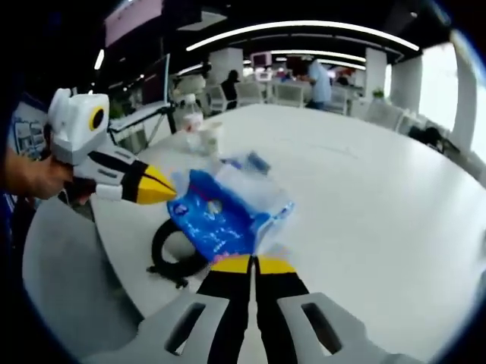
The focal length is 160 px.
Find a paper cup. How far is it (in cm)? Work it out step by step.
Pixel: (211, 130)
Endpoints: (200, 138), (221, 138)
Apparent size = 221 - 200 = 21 px
Real size ~ 5.6 cm
Distance = focal length * real size / apparent size = 160 * 5.6 / 21 = 42.7 cm
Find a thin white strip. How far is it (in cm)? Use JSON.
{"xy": [289, 51], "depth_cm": 385.8}
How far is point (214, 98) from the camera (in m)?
2.811
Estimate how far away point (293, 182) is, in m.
0.323
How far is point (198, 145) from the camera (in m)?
0.478
